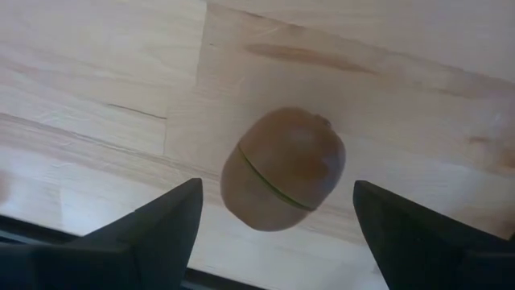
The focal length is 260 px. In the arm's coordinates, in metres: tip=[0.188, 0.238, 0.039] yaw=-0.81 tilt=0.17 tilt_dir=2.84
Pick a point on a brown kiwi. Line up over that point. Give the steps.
Brown kiwi: at (283, 168)
Where the gripper would land: (283, 183)
Gap right in the image ≈ 0.000 m
Gap up in the image ≈ 0.006 m
Image right, in the arm's axes = (cos(yaw), sin(yaw)) = (cos(-0.81), sin(-0.81)) = (0.689, -0.724)
Image up, in the arm's axes = (-sin(yaw), cos(yaw)) = (0.724, 0.689)
Move = gap right · image right + gap up · image up = 0.000 · (0.689, -0.724) + 0.006 · (0.724, 0.689) = (0.004, 0.004) m
Goal = tip + move = (0.188, 0.238) + (0.004, 0.004) = (0.192, 0.242) m
Distance to move = √(0.004² + 0.004²) = 0.006 m
Lined up before moving (within 0.02 m)? 0.006 < 0.02, so yes
